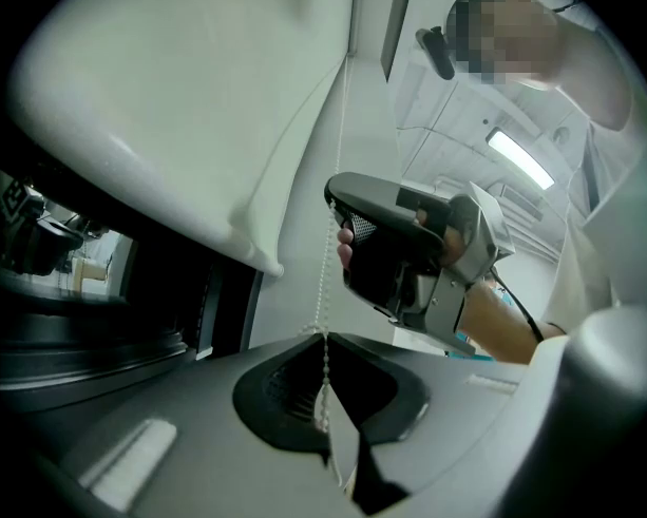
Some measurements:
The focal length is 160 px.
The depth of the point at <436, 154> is 55 inches.
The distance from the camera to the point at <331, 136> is 13 inches.
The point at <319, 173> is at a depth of 12 inches.
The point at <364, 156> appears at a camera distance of 12 inches.
